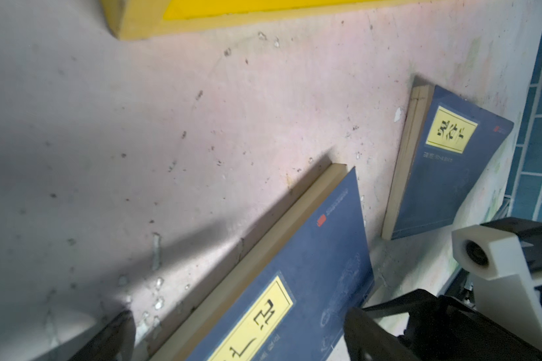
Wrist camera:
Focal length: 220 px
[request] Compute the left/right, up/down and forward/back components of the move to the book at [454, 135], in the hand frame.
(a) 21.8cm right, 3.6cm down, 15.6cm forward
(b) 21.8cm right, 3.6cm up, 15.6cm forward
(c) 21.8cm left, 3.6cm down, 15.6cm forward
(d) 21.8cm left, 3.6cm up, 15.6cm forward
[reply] b
